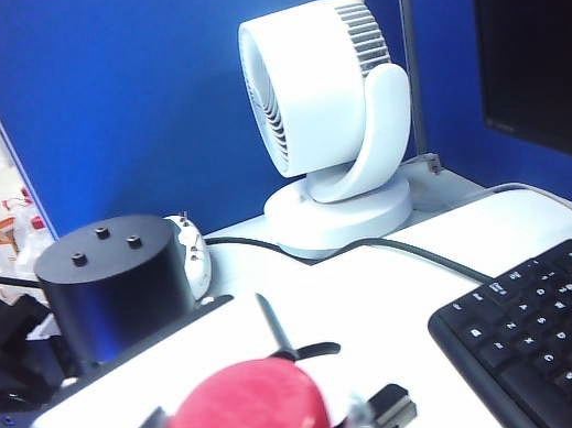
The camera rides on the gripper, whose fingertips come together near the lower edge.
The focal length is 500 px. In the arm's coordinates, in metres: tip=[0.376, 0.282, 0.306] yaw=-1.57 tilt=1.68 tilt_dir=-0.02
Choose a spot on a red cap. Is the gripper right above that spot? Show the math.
Red cap: pixel (252, 424)
Where the gripper would land: (258, 410)
Error right in the image ≈ 0.001 m
Error up in the image ≈ -0.006 m
Image right, in the arm's axes = (cos(yaw), sin(yaw)) = (cos(-1.57), sin(-1.57)) = (0.001, -1.000)
Image up, in the arm's axes = (-sin(yaw), cos(yaw)) = (1.000, 0.001)
Move = error right × image right + error up × image up = 0.001 × (0.001, -1.000) + (-0.006) × (1.000, 0.001) = (-0.006, -0.001) m
New position = tip + move = (0.376, 0.282) + (-0.006, -0.001) = (0.370, 0.281) m
Distance to move = √((-0.006)² + (-0.001)²) = 0.006 m
Lined up (within 0.02 m)? 0.006 < 0.02, so yes
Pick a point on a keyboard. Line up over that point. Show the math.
Keyboard: pixel (549, 341)
Where the gripper would land: (258, 410)
Error right in the image ≈ 0.145 m
Error up in the image ≈ 0.214 m
Image right, in the arm's axes = (cos(yaw), sin(yaw)) = (cos(-1.57), sin(-1.57)) = (0.001, -1.000)
Image up, in the arm's axes = (-sin(yaw), cos(yaw)) = (1.000, 0.001)
Move = error right × image right + error up × image up = 0.145 × (0.001, -1.000) + 0.214 × (1.000, 0.001) = (0.214, -0.145) m
New position = tip + move = (0.376, 0.282) + (0.214, -0.145) = (0.590, 0.137) m
Distance to move = √(0.214² + (-0.145)²) = 0.258 m
Lined up before moving (within 0.02 m)? 0.258 ≥ 0.02, so no
